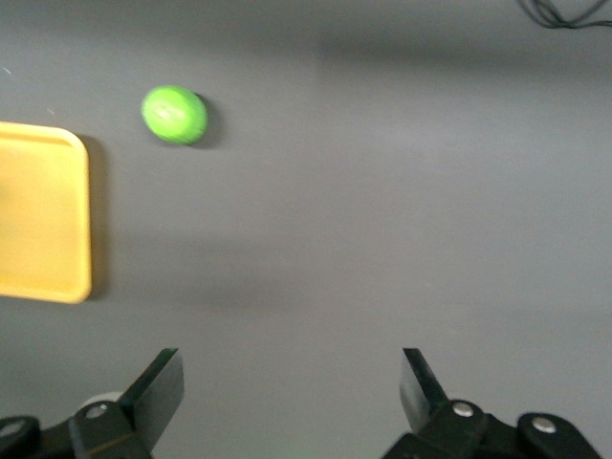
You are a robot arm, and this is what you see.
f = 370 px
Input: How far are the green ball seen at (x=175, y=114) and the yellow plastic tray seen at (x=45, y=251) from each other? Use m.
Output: approx. 0.329m
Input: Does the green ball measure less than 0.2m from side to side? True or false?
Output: true
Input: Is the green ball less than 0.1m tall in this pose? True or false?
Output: true
